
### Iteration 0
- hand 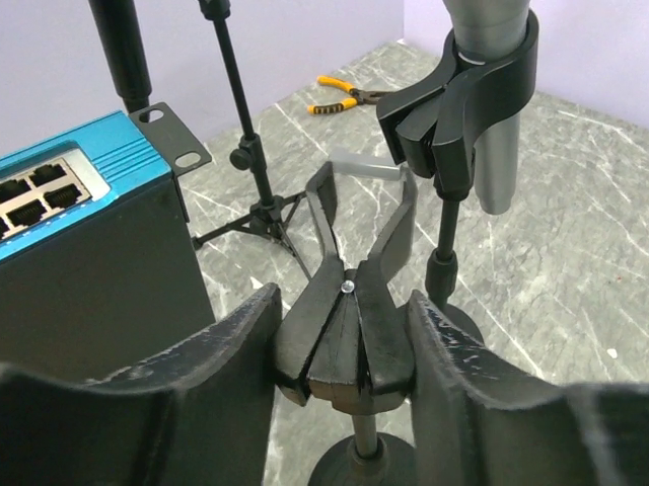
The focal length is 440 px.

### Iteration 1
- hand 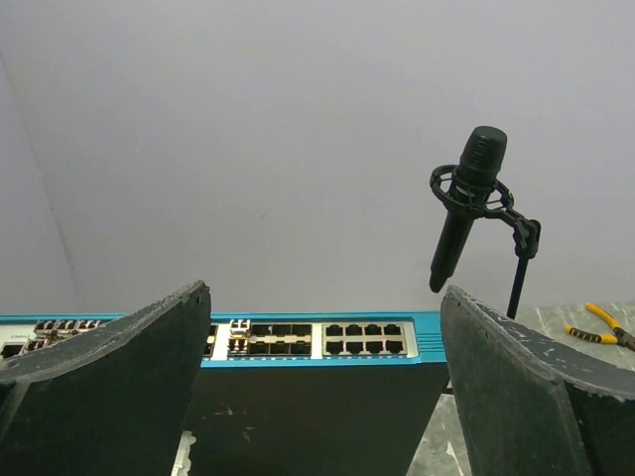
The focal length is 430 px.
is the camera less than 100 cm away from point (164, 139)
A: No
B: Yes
B

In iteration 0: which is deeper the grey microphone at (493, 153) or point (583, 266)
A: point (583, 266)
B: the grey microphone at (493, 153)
A

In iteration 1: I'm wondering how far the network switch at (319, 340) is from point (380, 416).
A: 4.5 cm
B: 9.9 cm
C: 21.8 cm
B

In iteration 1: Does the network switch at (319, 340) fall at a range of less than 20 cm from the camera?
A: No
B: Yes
A

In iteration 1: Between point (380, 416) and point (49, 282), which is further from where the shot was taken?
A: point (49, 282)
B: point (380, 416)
A

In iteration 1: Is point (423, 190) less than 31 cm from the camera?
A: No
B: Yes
A

